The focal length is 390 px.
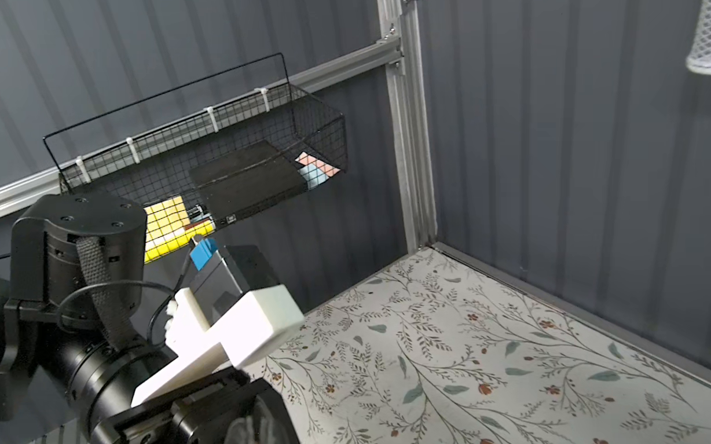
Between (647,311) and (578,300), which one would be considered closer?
(647,311)

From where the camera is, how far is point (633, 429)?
0.511 m

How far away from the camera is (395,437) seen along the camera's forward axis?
517 millimetres

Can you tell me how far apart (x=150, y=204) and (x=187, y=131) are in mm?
116

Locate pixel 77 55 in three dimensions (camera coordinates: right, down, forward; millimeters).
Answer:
(-361, -204, 437)

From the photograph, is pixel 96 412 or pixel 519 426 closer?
pixel 96 412

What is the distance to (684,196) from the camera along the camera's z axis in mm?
530

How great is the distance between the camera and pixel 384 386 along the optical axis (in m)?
0.584

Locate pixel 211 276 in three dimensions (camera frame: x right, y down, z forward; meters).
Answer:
(-0.070, 0.025, 0.177)

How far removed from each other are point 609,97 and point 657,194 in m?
0.117

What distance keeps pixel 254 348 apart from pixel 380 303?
23.09 inches

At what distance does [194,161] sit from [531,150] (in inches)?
19.53

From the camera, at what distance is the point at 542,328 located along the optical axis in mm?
646

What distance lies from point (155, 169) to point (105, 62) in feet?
0.493

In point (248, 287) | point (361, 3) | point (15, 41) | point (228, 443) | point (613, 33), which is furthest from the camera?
point (361, 3)

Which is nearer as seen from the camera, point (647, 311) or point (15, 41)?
point (15, 41)

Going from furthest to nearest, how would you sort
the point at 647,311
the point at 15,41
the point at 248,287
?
1. the point at 647,311
2. the point at 15,41
3. the point at 248,287

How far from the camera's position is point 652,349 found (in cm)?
59.7

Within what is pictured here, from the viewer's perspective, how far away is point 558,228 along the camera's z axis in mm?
657

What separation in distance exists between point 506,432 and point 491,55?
1.541ft

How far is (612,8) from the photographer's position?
0.504m

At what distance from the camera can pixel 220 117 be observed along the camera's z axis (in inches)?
22.04

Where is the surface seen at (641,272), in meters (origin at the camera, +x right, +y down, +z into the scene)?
(0.347, 0.061, 0.598)
